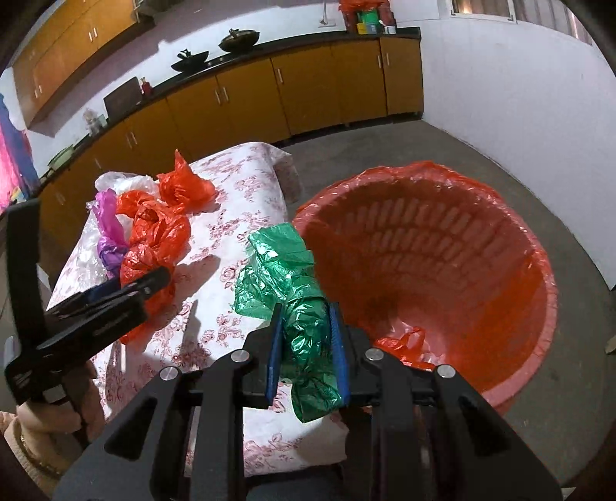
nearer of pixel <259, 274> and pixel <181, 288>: pixel <259, 274>
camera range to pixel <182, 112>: 125.7 centimeters
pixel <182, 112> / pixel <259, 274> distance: 169.4 centimeters
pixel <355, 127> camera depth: 167.8 centimeters
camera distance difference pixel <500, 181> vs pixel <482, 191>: 74.5 centimeters
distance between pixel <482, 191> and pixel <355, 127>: 172.7 centimeters
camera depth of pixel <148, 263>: 18.8 centimeters
